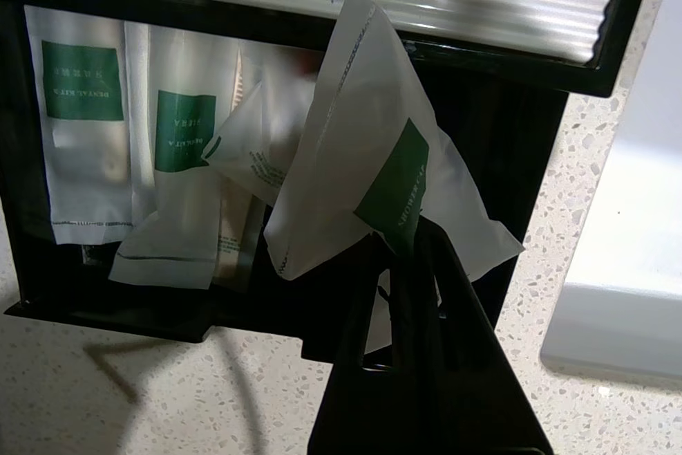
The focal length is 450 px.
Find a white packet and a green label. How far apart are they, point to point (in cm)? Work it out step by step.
White packet: pixel (77, 40), depth: about 17.1 cm
Green label: pixel (80, 78), depth: about 17.6 cm
Difference in the image plane: about 1.3 cm
Depth difference = 17.6 - 17.1 = 0.5 cm
Total distance = sqrt(difference in the image plane^2 + depth difference^2) = sqrt(1.3^2 + 0.5^2) = 1.4 cm
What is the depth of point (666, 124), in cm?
21.9
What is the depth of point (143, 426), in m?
0.28
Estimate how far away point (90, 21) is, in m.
0.17
